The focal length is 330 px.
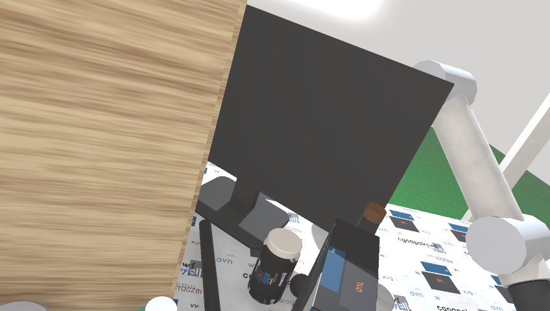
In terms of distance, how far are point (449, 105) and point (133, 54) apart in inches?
21.69

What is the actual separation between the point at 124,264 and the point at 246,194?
353mm

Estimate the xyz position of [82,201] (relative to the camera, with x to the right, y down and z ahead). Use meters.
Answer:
(-0.222, 0.053, 0.384)

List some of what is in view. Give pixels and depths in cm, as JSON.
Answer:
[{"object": "jar", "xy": [274, 265], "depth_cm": 53.3}, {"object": "monitor", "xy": [311, 129], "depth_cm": 63.7}]

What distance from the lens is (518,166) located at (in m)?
2.208

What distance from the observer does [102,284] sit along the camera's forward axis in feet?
1.491

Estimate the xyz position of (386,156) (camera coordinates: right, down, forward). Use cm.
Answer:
(19.5, 0.2, 58.3)

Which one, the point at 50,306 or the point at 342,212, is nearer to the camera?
the point at 50,306

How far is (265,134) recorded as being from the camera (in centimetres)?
68.8

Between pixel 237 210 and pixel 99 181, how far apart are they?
16.54 inches

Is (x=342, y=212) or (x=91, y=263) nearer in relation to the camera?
(x=91, y=263)

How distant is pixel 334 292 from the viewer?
35.4 centimetres

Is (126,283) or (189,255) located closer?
(126,283)

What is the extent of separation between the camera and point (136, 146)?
36.6 cm

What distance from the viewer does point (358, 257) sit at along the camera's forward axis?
1.369ft

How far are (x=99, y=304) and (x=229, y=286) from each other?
0.205 meters

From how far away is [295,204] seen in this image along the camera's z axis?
699mm

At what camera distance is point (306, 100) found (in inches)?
24.65
